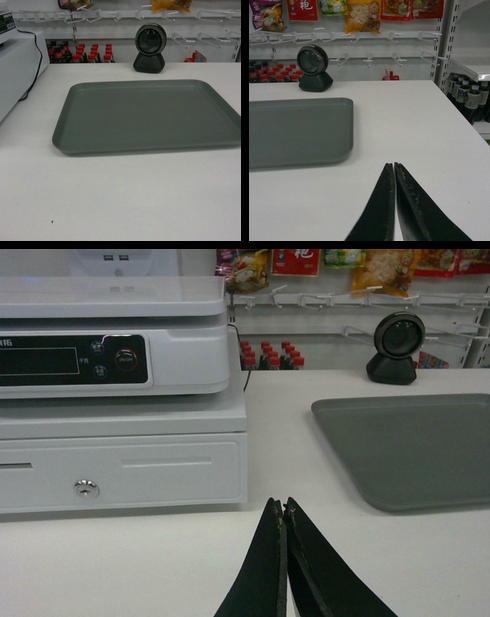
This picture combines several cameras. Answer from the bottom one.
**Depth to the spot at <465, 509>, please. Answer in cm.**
Maybe 31.9 cm.

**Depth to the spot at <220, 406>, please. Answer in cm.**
Maybe 28.0 cm.

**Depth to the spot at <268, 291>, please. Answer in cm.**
Maybe 102.2 cm.

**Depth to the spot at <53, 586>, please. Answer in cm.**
Maybe 24.5 cm.

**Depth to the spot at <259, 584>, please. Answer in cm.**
Maybe 6.6 cm.

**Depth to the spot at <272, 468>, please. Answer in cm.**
Maybe 38.2 cm.

